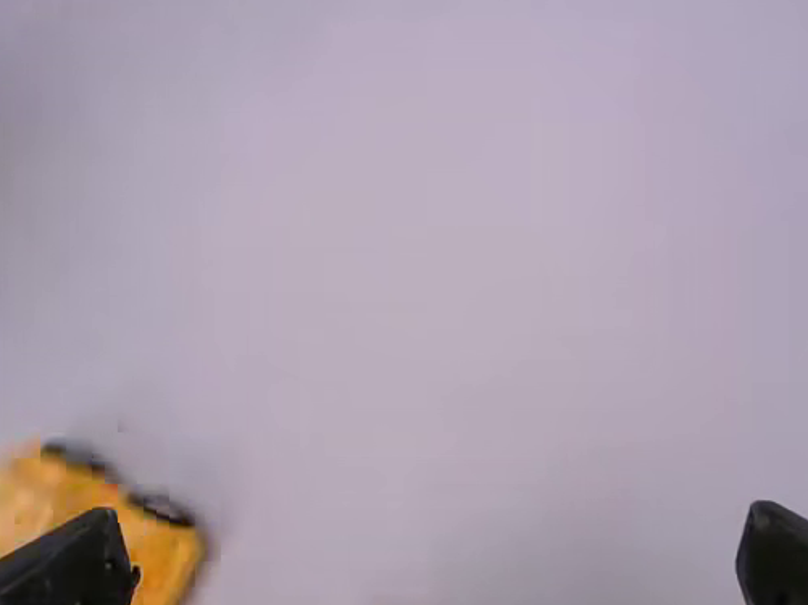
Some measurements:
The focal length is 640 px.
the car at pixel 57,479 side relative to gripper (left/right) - Left.
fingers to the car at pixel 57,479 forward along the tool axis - 4.3 inches.
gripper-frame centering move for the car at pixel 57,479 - Left 5.4 inches, down 3.3 inches.
